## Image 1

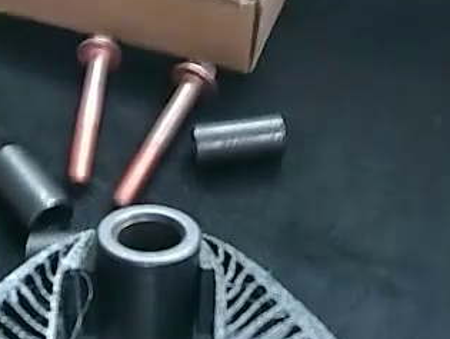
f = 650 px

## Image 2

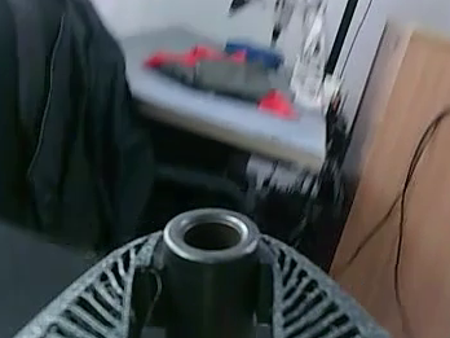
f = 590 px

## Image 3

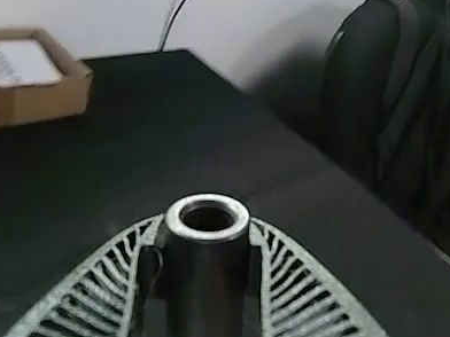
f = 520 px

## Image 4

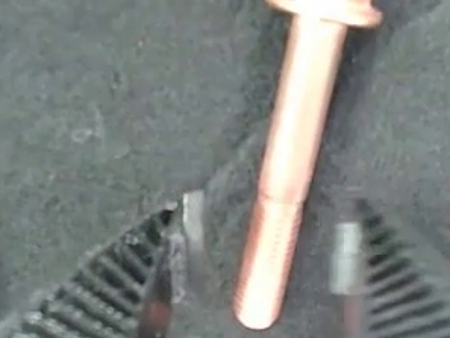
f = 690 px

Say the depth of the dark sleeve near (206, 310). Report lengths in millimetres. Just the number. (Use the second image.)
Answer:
123
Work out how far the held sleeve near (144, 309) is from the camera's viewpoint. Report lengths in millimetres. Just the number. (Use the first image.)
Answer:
116
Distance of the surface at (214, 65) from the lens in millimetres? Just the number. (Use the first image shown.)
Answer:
300
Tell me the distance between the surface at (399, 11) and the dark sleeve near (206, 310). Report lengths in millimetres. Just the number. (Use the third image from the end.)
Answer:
2104
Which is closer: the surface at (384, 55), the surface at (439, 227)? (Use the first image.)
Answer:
surface at (439, 227)
